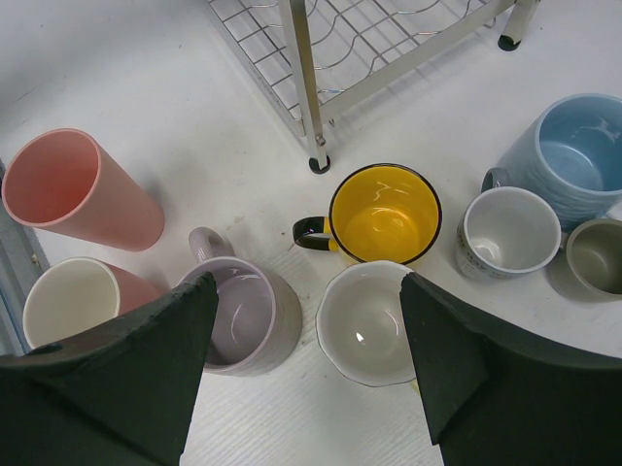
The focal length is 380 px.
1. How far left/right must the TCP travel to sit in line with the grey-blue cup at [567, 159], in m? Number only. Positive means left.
-0.253
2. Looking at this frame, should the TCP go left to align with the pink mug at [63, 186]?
Yes.
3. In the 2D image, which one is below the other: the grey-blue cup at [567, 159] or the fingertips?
The fingertips.
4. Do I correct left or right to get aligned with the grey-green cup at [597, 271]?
right
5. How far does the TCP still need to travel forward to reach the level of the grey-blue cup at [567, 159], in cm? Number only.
21.3
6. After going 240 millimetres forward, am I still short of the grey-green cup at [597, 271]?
No.
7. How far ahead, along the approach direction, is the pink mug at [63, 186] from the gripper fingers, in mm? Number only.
175
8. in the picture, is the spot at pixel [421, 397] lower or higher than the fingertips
Lower.
